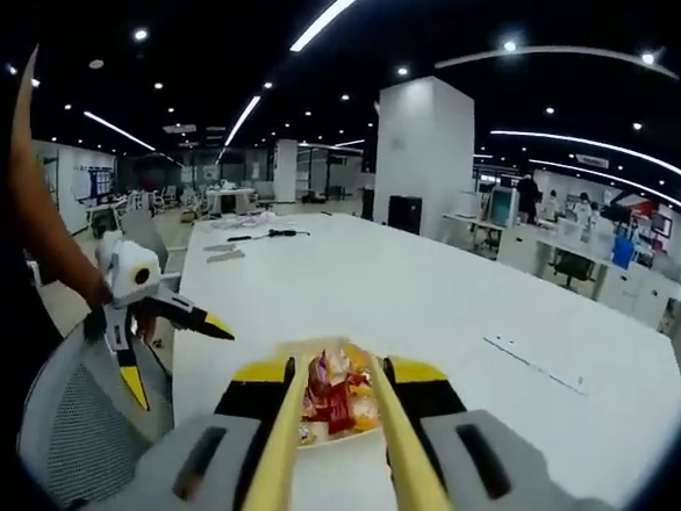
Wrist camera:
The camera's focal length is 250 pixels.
[request] Estimate depth: pixel (x=453, y=129). Measure in cm. Format: JSON
[reply] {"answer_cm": 269.4}
[request] Is it pixel (x=456, y=404) or pixel (x=244, y=201) that's closer to the camera? Format: JSON
[reply] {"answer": "pixel (x=456, y=404)"}
[request] depth from camera for pixel (x=332, y=419)
Measure in cm. Format: JSON
[reply] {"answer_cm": 25.0}
[request] Calculate the distance from pixel (x=453, y=129) to pixel (x=464, y=271). Measure in cm. Format: JSON
[reply] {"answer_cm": 274.5}
[request] What is the depth value of pixel (x=382, y=151)? Measure in cm. Format: JSON
[reply] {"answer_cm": 327.7}
[request] Guess how far pixel (x=201, y=242) is from the lens. Measure in cm. Format: JSON
[reply] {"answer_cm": 102.2}
